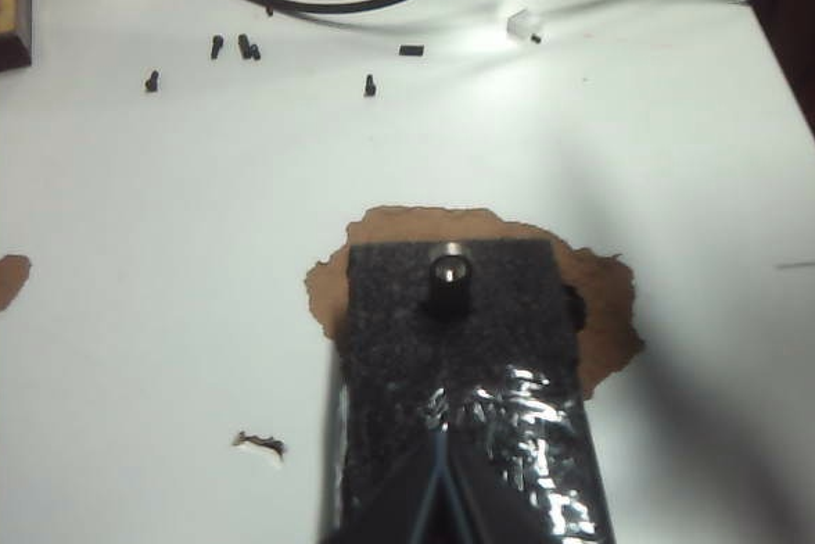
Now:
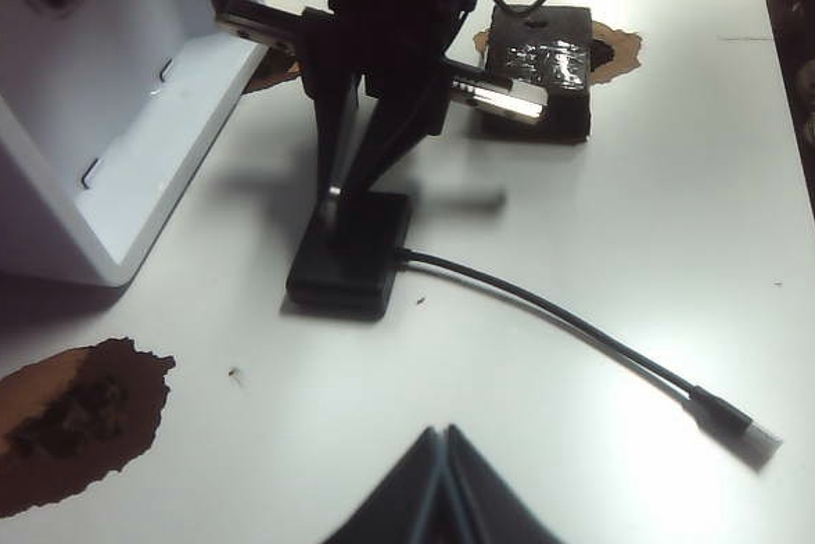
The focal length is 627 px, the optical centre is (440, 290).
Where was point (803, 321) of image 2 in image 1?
out of view
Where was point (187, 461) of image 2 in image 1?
out of view
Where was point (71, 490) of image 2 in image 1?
out of view
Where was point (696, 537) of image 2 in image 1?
out of view
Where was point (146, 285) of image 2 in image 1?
out of view
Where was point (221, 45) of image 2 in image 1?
out of view
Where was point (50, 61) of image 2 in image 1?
out of view
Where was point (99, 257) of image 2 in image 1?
out of view
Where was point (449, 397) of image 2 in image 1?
out of view
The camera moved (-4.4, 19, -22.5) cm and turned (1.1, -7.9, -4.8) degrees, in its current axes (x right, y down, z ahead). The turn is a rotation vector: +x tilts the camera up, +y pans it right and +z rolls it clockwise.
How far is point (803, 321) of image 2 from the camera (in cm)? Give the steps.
Same point in image 1: out of view, so can't triangulate
Depth by eye ≈ 30.0 cm
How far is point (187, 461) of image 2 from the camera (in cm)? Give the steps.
Same point in image 1: out of view, so can't triangulate
Depth by eye ≈ 29.3 cm
